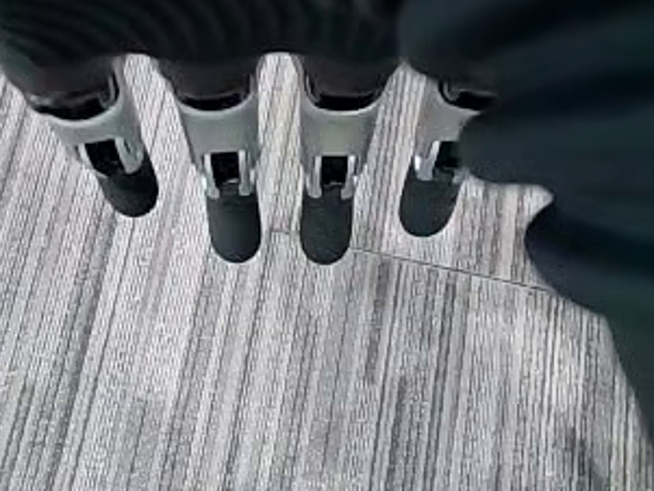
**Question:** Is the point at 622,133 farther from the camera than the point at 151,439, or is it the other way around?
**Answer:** point at 151,439

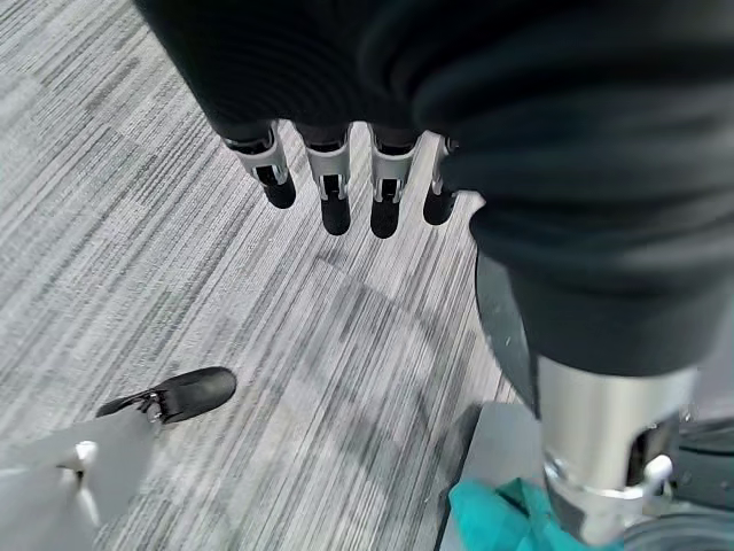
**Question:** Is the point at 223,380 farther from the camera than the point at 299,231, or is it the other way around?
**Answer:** point at 299,231

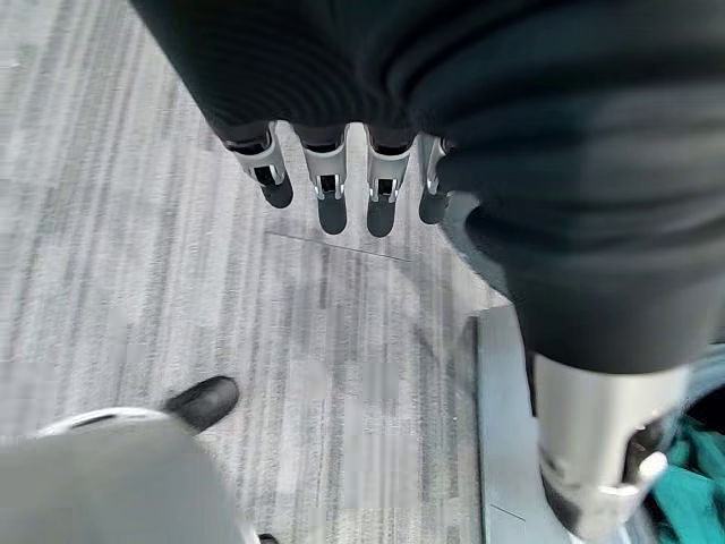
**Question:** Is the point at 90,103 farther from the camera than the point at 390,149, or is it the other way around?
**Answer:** point at 90,103

